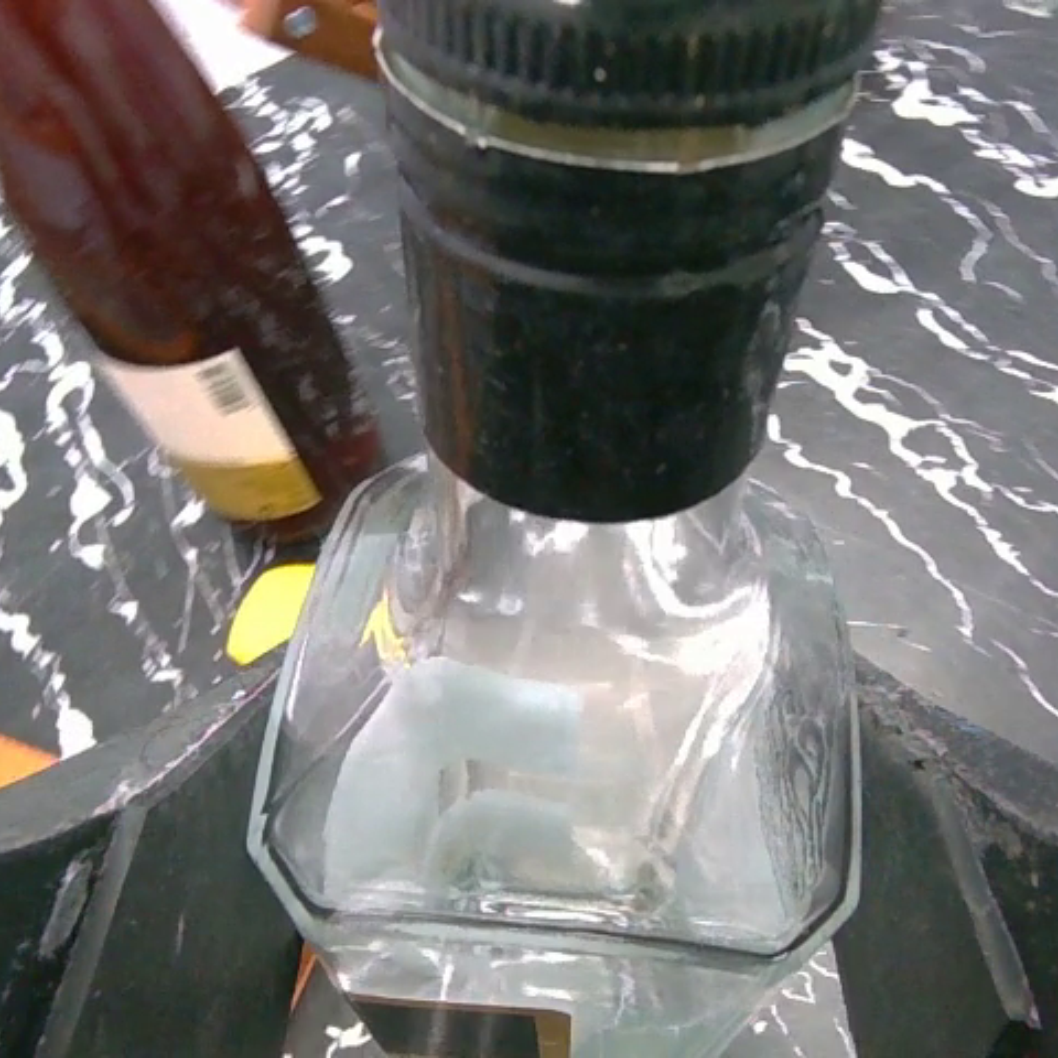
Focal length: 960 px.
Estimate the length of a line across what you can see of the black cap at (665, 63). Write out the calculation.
Real size ≈ 3.2 cm
Edges: (408, 63), (862, 63)
Apparent size = 862 - 408 = 454 px
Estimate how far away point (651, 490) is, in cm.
8.8
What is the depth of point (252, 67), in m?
0.570
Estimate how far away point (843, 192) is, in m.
0.452
